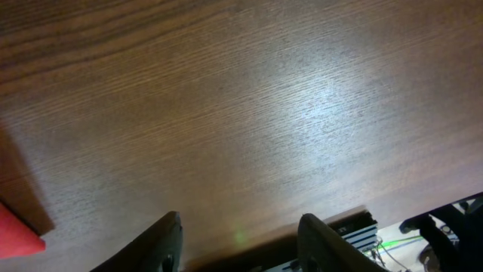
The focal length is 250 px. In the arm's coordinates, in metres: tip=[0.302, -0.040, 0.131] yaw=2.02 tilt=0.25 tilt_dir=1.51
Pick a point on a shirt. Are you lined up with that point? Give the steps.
Shirt: at (15, 234)
Where the gripper would land: (204, 91)
Offset right in the image: about -0.193 m
Offset up in the image: about -0.129 m
Image right, in the arm's axes = (cos(yaw), sin(yaw)) = (cos(2.02), sin(2.02)) = (-0.434, 0.901)
Image up, in the arm's axes = (-sin(yaw), cos(yaw)) = (-0.901, -0.434)
Move = offset right * image right + offset up * image up = -0.193 * (-0.434, 0.901) + (-0.129) * (-0.901, -0.434) = (0.200, -0.118) m
New position = tip + move = (0.302, -0.040) + (0.200, -0.118) = (0.502, -0.158) m
Distance to move = sqrt(0.200^2 + (-0.118)^2) = 0.232 m
Lined up (within 0.02 m)? 0.232 >= 0.02, so no
